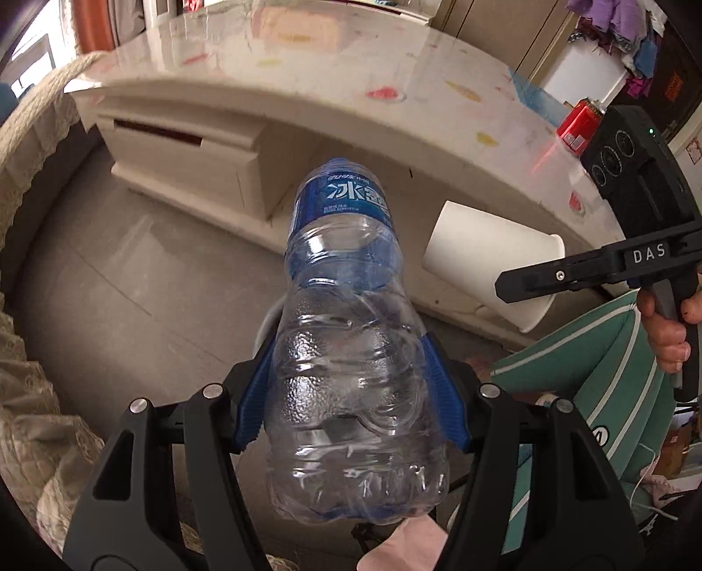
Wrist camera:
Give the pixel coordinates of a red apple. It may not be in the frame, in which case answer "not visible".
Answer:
not visible
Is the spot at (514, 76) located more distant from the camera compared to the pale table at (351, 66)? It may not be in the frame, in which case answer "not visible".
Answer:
Yes.
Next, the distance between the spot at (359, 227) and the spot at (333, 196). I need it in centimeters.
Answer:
2.7
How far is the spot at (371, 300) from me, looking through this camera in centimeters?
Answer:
10.5
